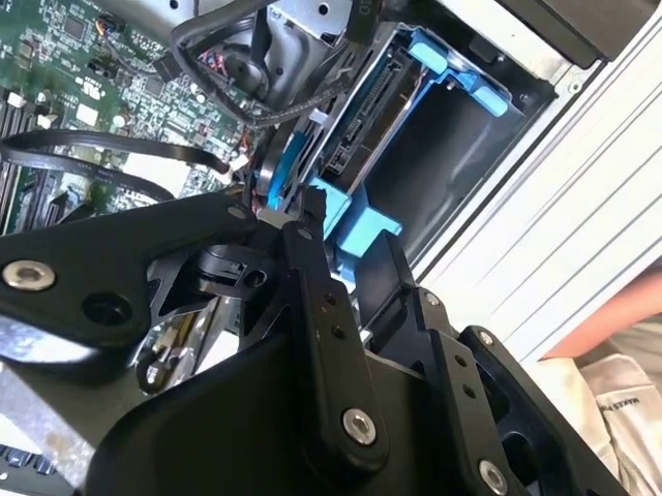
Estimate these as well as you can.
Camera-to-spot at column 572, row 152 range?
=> 34.2 centimeters
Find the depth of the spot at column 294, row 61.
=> 30.0 centimeters
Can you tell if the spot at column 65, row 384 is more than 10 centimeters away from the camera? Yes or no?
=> no
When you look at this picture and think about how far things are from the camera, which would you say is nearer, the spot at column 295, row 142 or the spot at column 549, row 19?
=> the spot at column 549, row 19
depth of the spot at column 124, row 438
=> 5.3 centimeters
